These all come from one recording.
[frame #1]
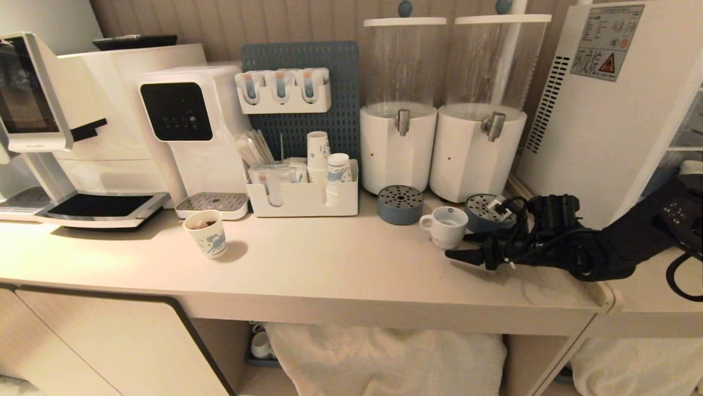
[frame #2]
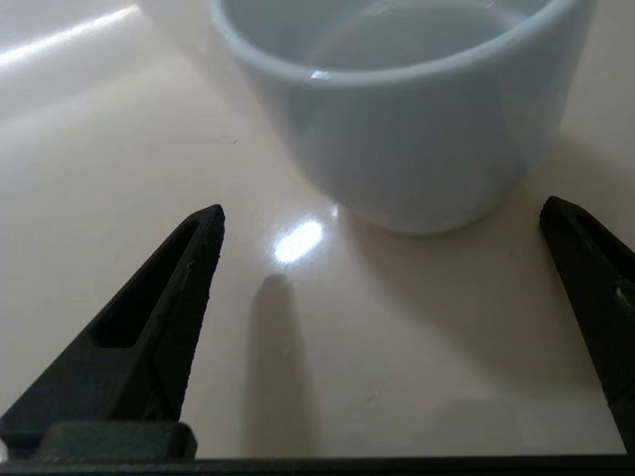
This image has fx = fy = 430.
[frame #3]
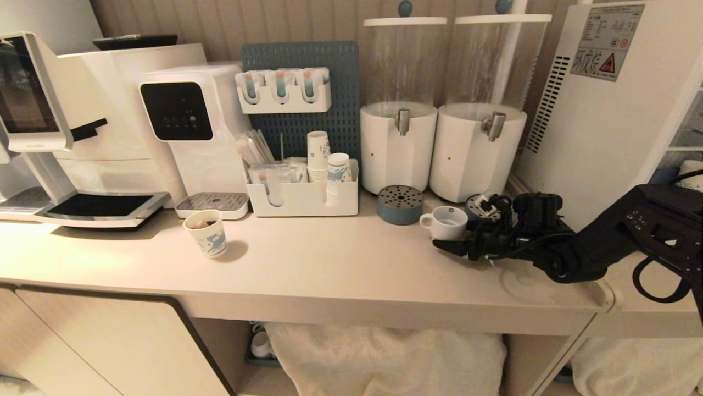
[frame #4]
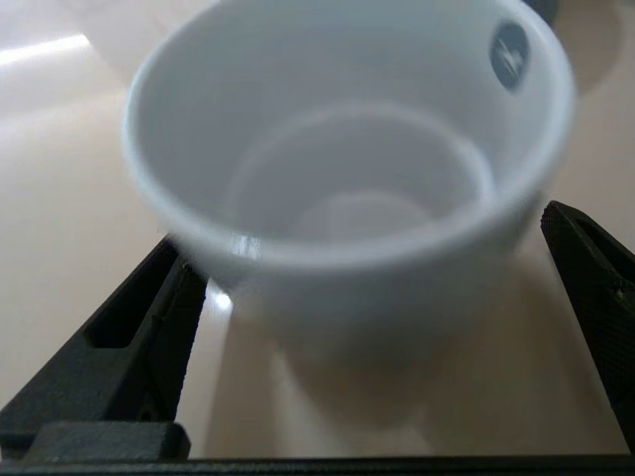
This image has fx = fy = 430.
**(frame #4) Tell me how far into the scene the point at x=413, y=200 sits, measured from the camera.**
5.1 inches

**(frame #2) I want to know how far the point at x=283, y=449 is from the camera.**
5.0 inches

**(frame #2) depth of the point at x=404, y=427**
4.7 inches

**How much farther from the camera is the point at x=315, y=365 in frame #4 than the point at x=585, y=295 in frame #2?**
1.6 inches

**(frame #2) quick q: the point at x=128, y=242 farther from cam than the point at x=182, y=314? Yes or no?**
yes

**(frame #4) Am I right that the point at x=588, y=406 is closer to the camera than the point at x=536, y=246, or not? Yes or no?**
yes

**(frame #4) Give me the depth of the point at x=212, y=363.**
5.5 inches

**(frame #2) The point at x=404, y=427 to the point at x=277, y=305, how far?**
2.2 inches

